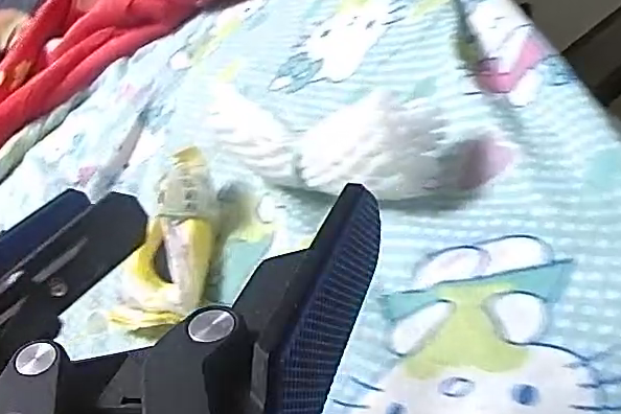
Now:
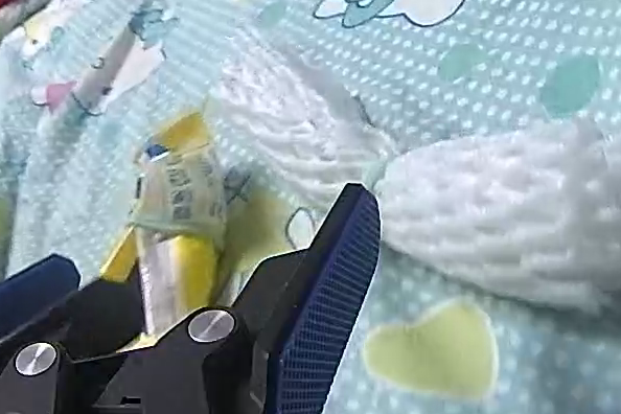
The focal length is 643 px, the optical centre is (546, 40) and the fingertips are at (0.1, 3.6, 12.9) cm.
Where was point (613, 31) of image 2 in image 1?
[442, 60]
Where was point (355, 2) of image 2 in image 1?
[296, 76]
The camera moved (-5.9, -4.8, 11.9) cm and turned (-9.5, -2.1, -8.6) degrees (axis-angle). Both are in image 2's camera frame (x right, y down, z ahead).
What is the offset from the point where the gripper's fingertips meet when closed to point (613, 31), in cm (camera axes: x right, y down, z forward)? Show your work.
In image 1: (442, 60)
Lens distortion: small
With the camera's turn undone = (442, 60) rotated by (9.5, 2.1, 8.6) degrees = (471, -61)
Disparity in x = 471 - 613 = -142 px
Pixels from centre = 471 - 546 = -75 px
Depth = (focal length × move right - pixels from centre × move ahead) / disparity = (643 × (-5.9) - (-75) × 11.9) / (-142) = (-3793.7 - (-892.5)) / (-142) = -2901.2 / (-142) = 20.4 cm
Right of the camera = (x - centre x) × depth / focal length = (613 - 546) × 20.4 / 643 = 2.1 cm
Down from the camera = (y - centre y) × depth / focal length = (31 - 40) × 20.4 / 643 = -0.3 cm
From the fingertips = (right, down, depth) - fingertips = (2.1, -0.3, 20.4) - (0.1, 3.6, 12.9) = (2.0, -3.9, 7.5) cm
Is that point where the fingertips would close? no
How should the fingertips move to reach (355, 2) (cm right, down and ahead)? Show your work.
In image 1: (296, 76)
Lens distortion: large, but it has little effect on this depth
With the camera's turn undone = (296, 76) rotated by (9.5, 2.1, 8.6) degrees = (326, -66)
Disparity in y = -66 - 2 = -68 px
Pixels from centre = -66 - 40 = -106 px
Depth = (focal length × move down - pixels from centre × move ahead) / disparity = (643 × (-4.8) - (-106) × 11.9) / (-68) = (-3086.4 - (-1261.4)) / (-68) = -1825 / (-68) = 26.8 cm
Right of the camera ≈ -8.2 cm
Down from the camera ≈ -1.7 cm
From the fingertips = (right, down, depth) - fingertips = (-8.2, -1.7, 26.8) - (0.1, 3.6, 12.9) = (-8.3, -5.3, 13.9) cm
Is that point where the fingertips would close? no
